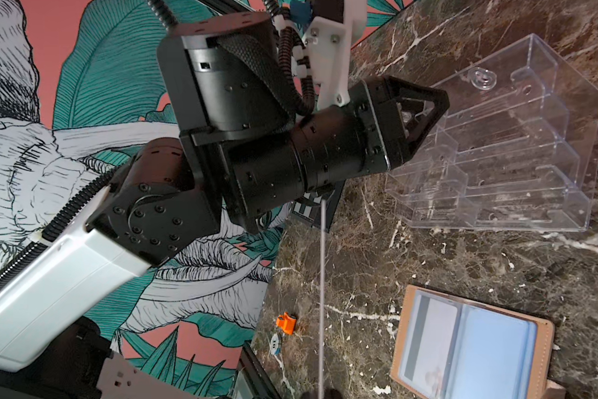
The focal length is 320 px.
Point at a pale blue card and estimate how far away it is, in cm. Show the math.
Position in the image: (493, 373)
Edge pixels: (451, 371), (527, 386)
Span in the image = sqrt((527 - 451)^2 + (386 - 371)^2) = 77 px
Real span: about 6.4 cm
Depth = focal length * real span / span in the image = 320 * 6.4 / 77 = 26.6 cm
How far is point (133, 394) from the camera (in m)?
0.38
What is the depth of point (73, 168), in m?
0.67
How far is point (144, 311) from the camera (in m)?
0.74
